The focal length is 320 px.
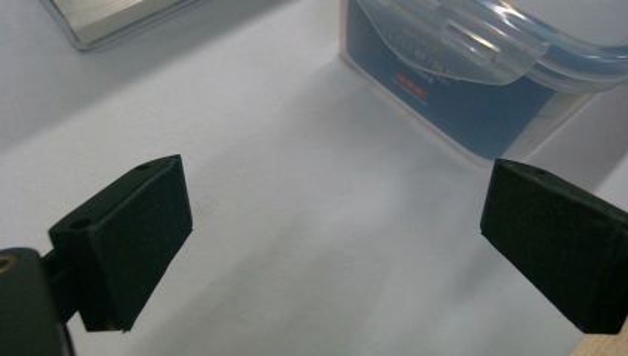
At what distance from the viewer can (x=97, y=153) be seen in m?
0.158

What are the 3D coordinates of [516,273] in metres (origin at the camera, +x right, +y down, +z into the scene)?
(0.077, 0.037, 0.122)

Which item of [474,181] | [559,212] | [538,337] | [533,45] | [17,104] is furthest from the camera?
[17,104]

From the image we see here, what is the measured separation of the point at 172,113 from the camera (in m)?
0.168

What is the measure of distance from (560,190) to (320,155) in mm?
97

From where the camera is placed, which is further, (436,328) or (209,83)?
(209,83)

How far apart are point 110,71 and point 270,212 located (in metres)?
0.135

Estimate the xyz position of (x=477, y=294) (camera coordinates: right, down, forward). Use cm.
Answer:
(6.1, 4.3, 11.9)

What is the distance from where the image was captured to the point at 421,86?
146 millimetres

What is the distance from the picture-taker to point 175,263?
0.129m

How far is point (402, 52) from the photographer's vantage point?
0.429ft

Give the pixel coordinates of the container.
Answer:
(473, 67)

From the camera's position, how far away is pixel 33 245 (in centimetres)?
13.5

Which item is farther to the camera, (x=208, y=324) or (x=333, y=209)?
(x=333, y=209)

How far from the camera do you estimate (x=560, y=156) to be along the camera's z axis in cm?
14.7

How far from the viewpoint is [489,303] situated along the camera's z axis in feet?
0.385

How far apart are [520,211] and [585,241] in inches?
0.66

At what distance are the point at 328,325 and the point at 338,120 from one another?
0.094 m
